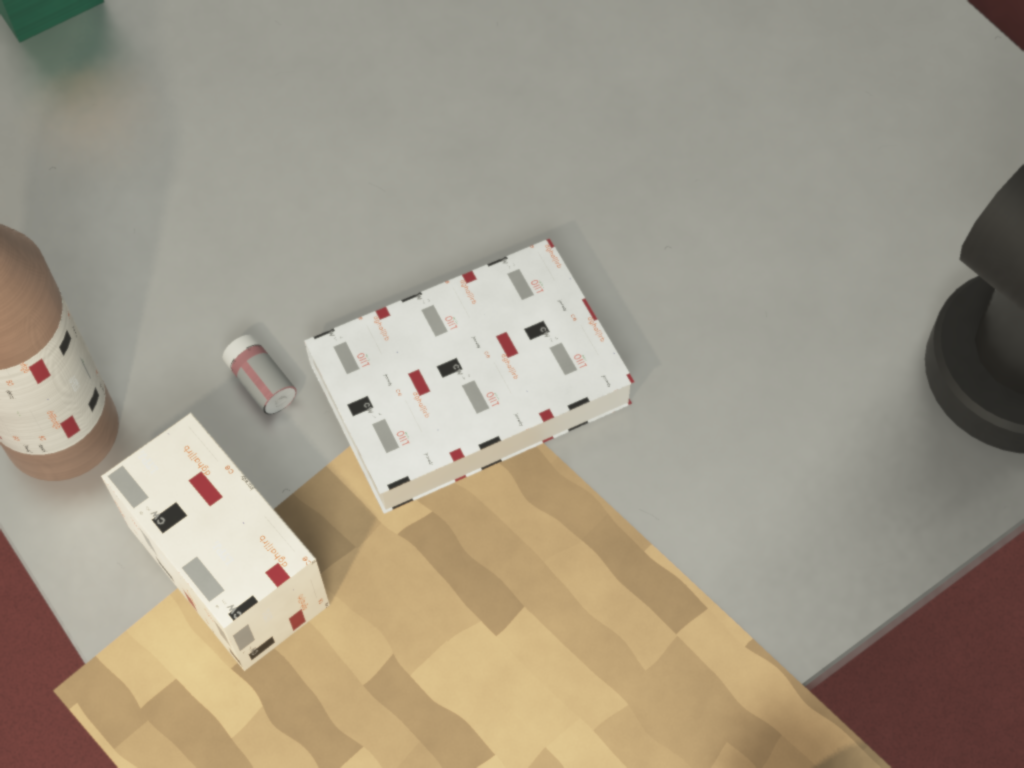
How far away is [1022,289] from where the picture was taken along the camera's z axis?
0.970 metres

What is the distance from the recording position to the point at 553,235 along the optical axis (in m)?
1.170

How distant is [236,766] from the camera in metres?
0.994

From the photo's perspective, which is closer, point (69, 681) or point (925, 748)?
point (69, 681)

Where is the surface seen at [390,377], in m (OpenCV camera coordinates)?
(-0.079, -0.004, 1.081)

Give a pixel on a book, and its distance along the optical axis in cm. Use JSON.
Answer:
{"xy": [468, 374], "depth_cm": 108.2}

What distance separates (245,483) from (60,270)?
0.266m

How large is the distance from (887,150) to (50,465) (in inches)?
24.50

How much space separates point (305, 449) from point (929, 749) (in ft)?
2.913

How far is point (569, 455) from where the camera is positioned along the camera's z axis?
1.089 m

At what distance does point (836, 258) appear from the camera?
3.801 ft

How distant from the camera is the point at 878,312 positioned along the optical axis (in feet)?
3.733

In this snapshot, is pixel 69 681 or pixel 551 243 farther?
pixel 551 243

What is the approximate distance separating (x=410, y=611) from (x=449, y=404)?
0.135 meters

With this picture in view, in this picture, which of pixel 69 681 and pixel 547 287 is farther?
pixel 547 287

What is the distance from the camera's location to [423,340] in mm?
1094

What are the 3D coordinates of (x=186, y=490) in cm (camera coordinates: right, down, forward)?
(-19.4, 6.3, 99.3)

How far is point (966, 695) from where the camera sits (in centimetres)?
172.4

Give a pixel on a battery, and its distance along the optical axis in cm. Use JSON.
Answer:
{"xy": [259, 374], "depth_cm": 109.1}
